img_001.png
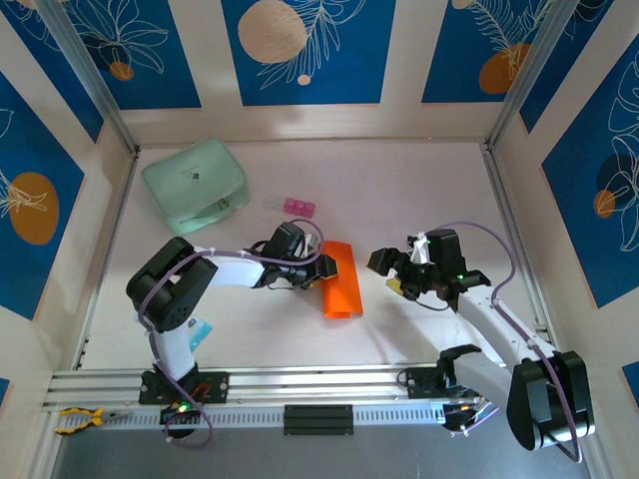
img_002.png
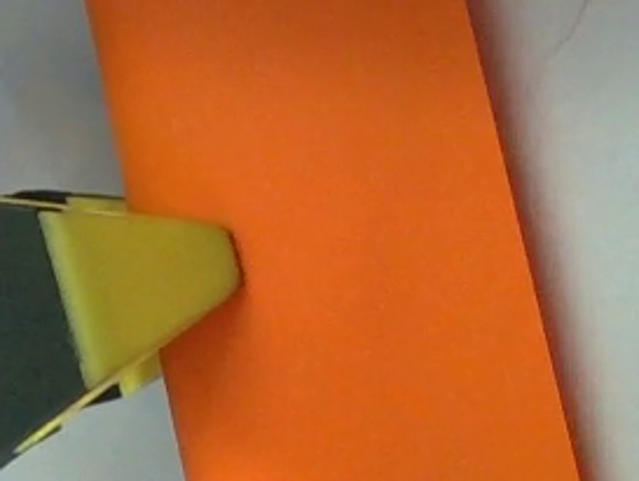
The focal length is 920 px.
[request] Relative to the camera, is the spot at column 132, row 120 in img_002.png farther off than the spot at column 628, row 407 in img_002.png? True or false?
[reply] True.
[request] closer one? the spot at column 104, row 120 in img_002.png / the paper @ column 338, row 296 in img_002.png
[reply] paper @ column 338, row 296 in img_002.png
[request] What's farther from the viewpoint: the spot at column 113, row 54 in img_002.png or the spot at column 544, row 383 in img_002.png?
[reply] spot at column 113, row 54 in img_002.png
